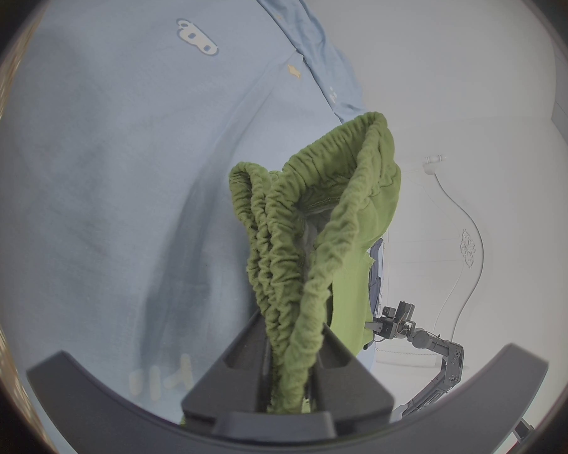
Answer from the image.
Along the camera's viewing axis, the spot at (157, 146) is 7cm out.
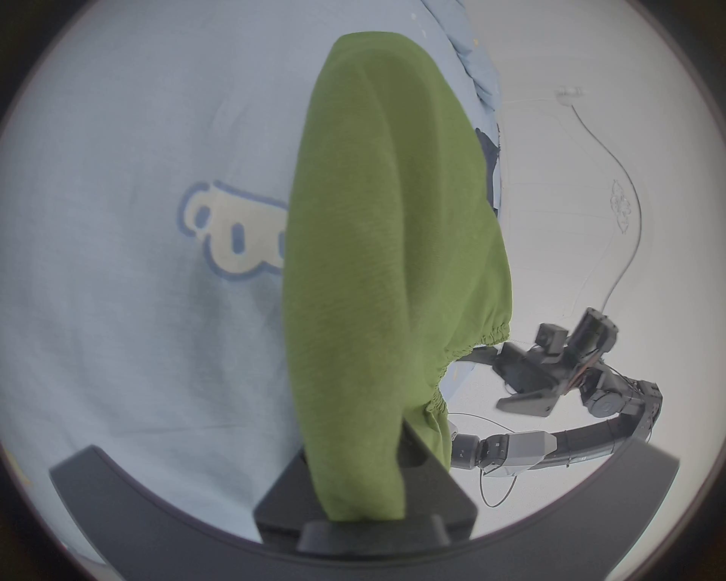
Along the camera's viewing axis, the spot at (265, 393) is 9cm out.
